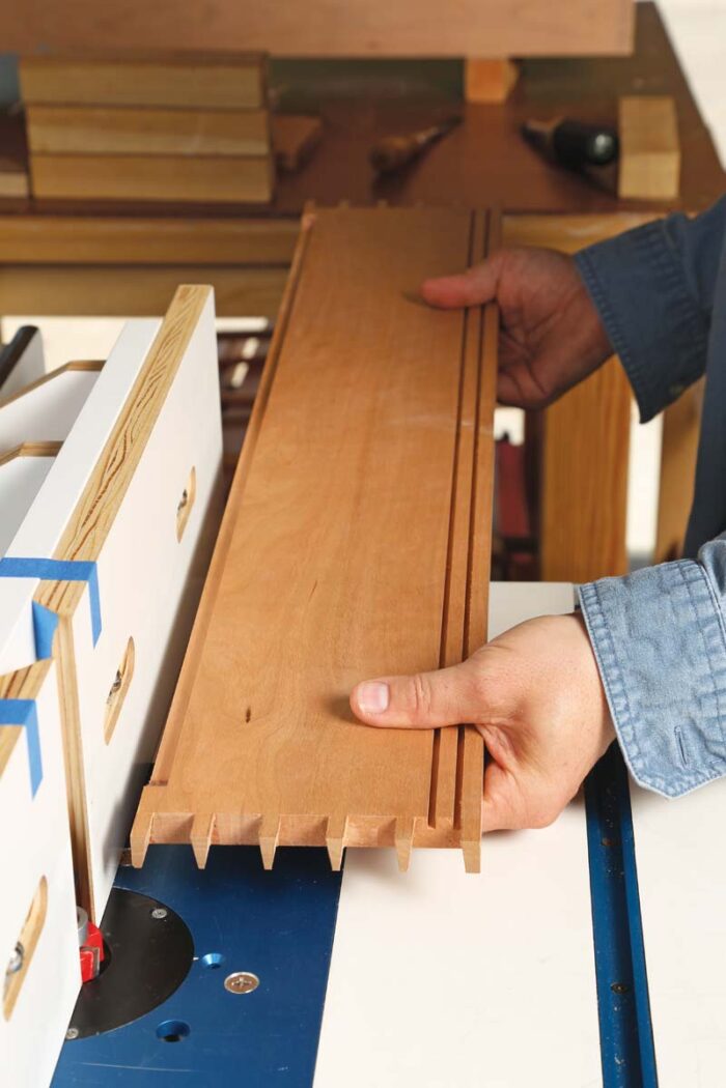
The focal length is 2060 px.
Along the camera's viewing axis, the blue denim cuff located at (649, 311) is 1.36 meters out.
